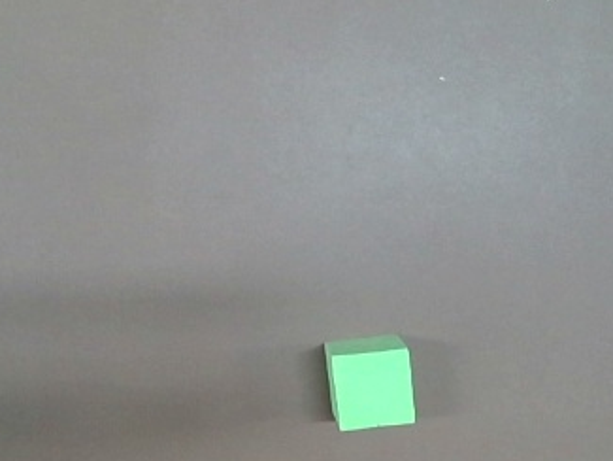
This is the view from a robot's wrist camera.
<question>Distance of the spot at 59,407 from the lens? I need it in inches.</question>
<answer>24 inches</answer>
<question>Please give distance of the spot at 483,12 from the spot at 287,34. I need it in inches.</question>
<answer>6 inches</answer>
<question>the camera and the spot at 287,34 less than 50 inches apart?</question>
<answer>yes</answer>
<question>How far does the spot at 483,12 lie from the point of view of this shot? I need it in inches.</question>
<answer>23 inches</answer>
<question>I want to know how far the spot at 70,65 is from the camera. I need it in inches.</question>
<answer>23 inches</answer>
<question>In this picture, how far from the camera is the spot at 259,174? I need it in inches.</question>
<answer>23 inches</answer>
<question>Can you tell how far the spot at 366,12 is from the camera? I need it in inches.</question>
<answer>23 inches</answer>
